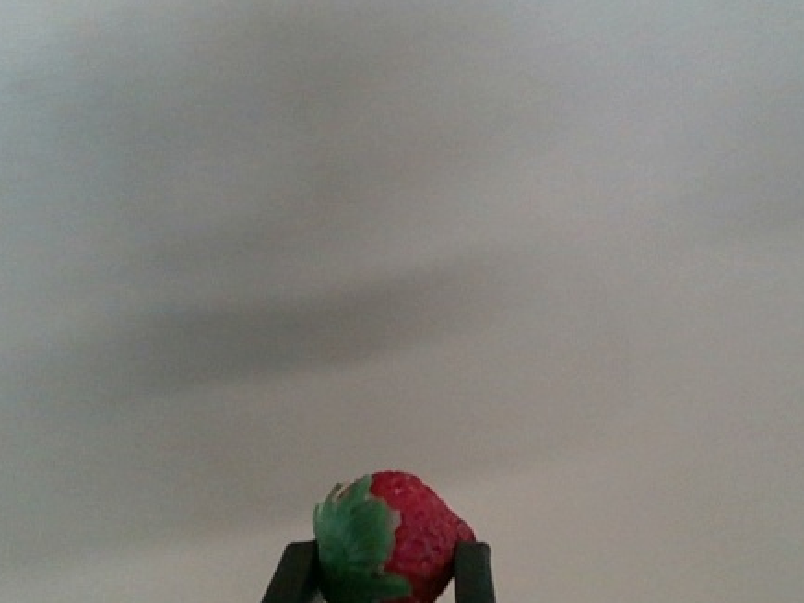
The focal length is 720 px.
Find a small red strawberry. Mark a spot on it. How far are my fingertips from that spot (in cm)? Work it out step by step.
Where the fingertips would meet: at (387, 576), depth ≈ 16.4 cm
Small red strawberry: at (386, 533), depth ≈ 14.4 cm
Forward = object depth − fingertip depth = 14.4 − 16.4 = -2.0 cm
Right of the fingertips ≈ 0.1 cm
Down from the fingertips ≈ -1.6 cm
Total distance = √(forward² + right² + down²) = √((-2.0)² + 0.1² + (-1.6)²) = 2.6 cm
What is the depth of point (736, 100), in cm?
27.6
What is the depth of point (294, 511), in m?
0.378
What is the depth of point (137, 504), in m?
0.377
